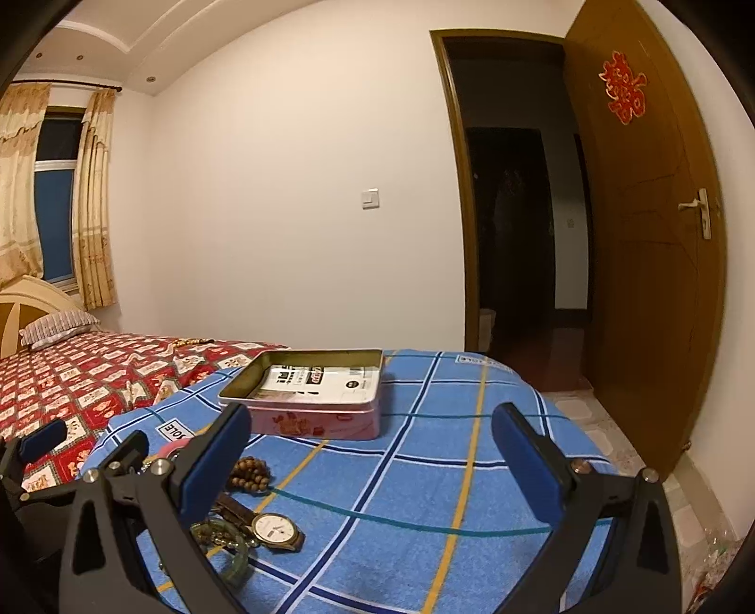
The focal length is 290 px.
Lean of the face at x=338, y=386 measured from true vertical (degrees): 83°
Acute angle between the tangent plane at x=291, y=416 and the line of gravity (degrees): 2°
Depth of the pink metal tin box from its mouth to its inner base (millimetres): 42 mm
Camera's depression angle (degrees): 12°
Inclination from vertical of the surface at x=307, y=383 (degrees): 79°
